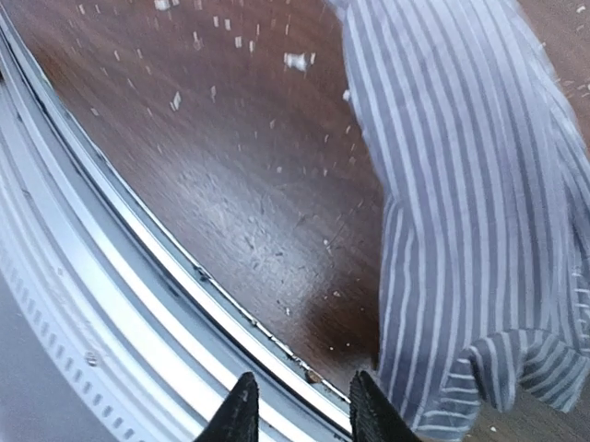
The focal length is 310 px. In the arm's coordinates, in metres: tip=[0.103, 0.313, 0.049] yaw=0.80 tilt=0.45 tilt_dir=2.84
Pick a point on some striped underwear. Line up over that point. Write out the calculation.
Striped underwear: at (460, 183)
Where the gripper would land: (323, 338)
Gap right in the picture: about 0.055 m
Gap up in the picture: about 0.067 m
Picture right, in the arm's axes = (cos(yaw), sin(yaw)) = (cos(0.80), sin(0.80)) = (0.697, 0.717)
Picture up, in the arm's axes = (-sin(yaw), cos(yaw)) = (-0.717, 0.697)
Move = gap right * picture right + gap up * picture up = 0.055 * (0.697, 0.717) + 0.067 * (-0.717, 0.697) = (-0.010, 0.086) m
Goal = tip + move = (0.103, 0.313) + (-0.010, 0.086) = (0.093, 0.399) m
Length of the move = sqrt((-0.010)^2 + 0.086^2) = 0.087 m
Lined up to begin with (within 0.02 m)? 0.087 >= 0.02, so no
